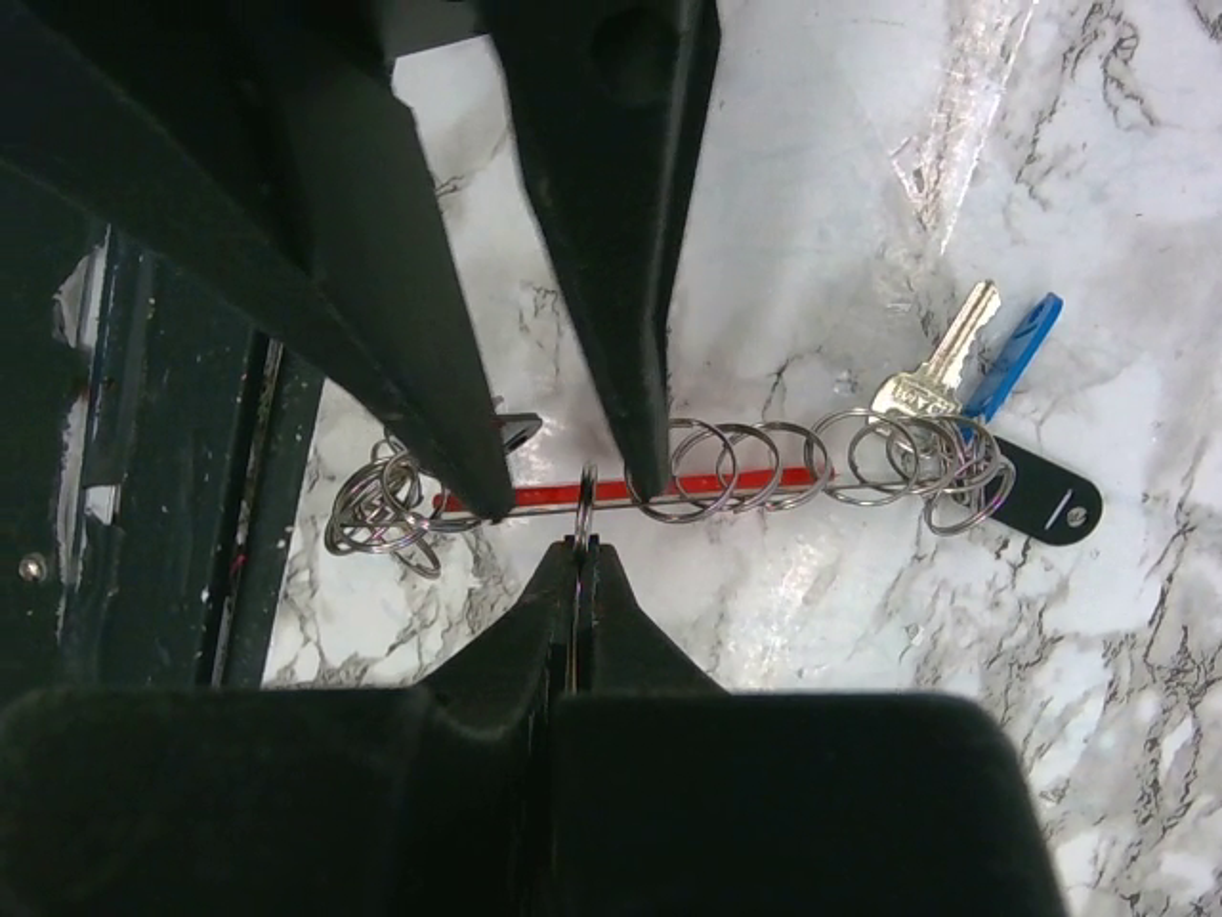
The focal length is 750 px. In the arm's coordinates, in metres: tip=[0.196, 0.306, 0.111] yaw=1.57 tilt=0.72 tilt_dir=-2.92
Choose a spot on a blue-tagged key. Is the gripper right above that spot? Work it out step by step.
Blue-tagged key: at (1028, 335)
Spot straight below the gripper: (652, 471)
Offset right in the picture ≈ 0.108 m
Offset up in the picture ≈ 0.043 m
Picture right, in the arm's axes = (cos(yaw), sin(yaw)) = (cos(1.57), sin(1.57)) = (0.001, 1.000)
Picture up, in the arm's axes = (-sin(yaw), cos(yaw)) = (-1.000, 0.001)
Move = offset right * picture right + offset up * picture up = 0.108 * (0.001, 1.000) + 0.043 * (-1.000, 0.001) = (-0.043, 0.108) m
Target = tip + move = (0.196, 0.306) + (-0.043, 0.108) = (0.153, 0.414) m
Distance to move = sqrt((-0.043)^2 + 0.108^2) = 0.116 m
Lined up (within 0.02 m)? 0.116 >= 0.02, so no
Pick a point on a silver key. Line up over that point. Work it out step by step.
Silver key: at (927, 390)
Spot straight below the gripper: (652, 471)
Offset right in the picture ≈ 0.082 m
Offset up in the picture ≈ 0.027 m
Picture right, in the arm's axes = (cos(yaw), sin(yaw)) = (cos(1.57), sin(1.57)) = (0.001, 1.000)
Picture up, in the arm's axes = (-sin(yaw), cos(yaw)) = (-1.000, 0.001)
Move = offset right * picture right + offset up * picture up = 0.082 * (0.001, 1.000) + 0.027 * (-1.000, 0.001) = (-0.027, 0.082) m
Target = tip + move = (0.196, 0.306) + (-0.027, 0.082) = (0.169, 0.388) m
Distance to move = sqrt((-0.027)^2 + 0.082^2) = 0.086 m
Already lined up (within 0.02 m)? 0.086 >= 0.02, so no
